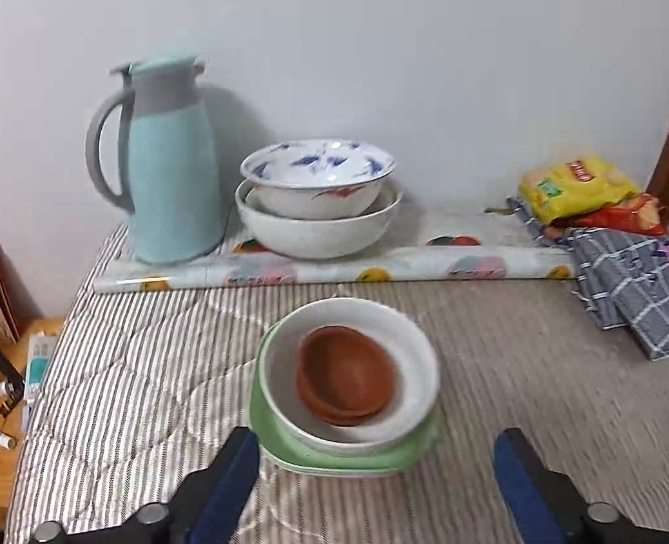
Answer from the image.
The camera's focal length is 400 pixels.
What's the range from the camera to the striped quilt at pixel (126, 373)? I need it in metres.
0.341 m.

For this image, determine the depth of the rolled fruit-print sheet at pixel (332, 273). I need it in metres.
0.435 m.

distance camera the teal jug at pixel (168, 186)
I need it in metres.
0.413 m.

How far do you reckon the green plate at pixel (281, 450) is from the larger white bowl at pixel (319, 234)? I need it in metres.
0.221 m.

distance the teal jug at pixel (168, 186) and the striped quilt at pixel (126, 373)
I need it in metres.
0.204 m.

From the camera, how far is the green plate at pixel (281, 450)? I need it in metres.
0.253 m.

